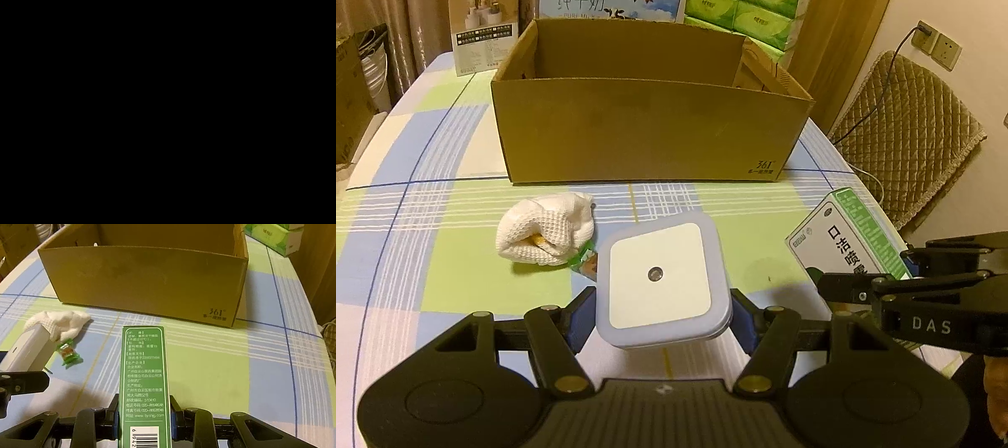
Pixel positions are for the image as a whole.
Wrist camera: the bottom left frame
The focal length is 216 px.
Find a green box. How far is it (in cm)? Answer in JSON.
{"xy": [144, 374], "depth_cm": 12.0}
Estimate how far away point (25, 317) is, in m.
0.40
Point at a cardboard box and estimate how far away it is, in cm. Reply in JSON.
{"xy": [146, 279], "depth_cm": 30.2}
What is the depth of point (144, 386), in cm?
11.6
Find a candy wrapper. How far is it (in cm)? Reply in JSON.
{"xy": [68, 352], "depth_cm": 31.4}
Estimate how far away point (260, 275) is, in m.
0.41
